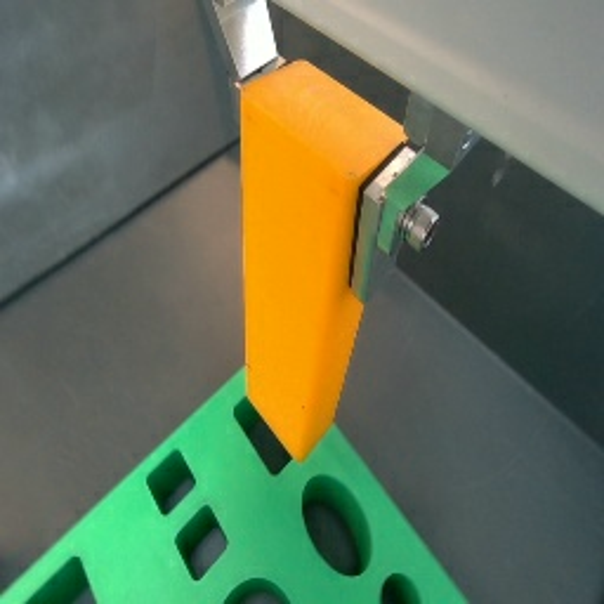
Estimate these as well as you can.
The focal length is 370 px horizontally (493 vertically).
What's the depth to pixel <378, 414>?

Approx. 33.8cm

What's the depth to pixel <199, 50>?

Approx. 48.9cm

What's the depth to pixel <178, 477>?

Approx. 28.9cm

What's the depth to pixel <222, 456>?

Approx. 26.7cm

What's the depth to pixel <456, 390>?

Approx. 35.2cm

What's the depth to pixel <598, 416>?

Approx. 32.4cm

